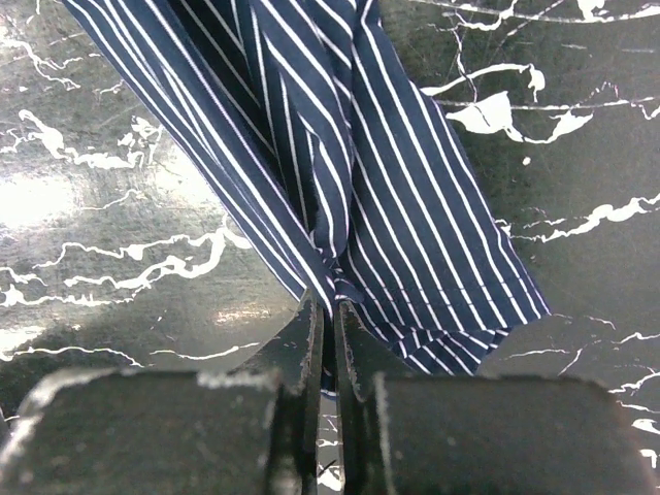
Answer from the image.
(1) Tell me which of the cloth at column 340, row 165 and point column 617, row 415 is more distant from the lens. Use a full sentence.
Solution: Depth comparison of the cloth at column 340, row 165 and point column 617, row 415: the farther is the cloth at column 340, row 165.
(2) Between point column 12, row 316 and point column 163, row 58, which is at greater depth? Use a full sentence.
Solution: Between point column 12, row 316 and point column 163, row 58, the more distant from the lens is point column 12, row 316.
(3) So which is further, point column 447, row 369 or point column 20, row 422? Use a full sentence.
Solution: From the camera's viewpoint, the farther of point column 447, row 369 and point column 20, row 422 is point column 447, row 369.
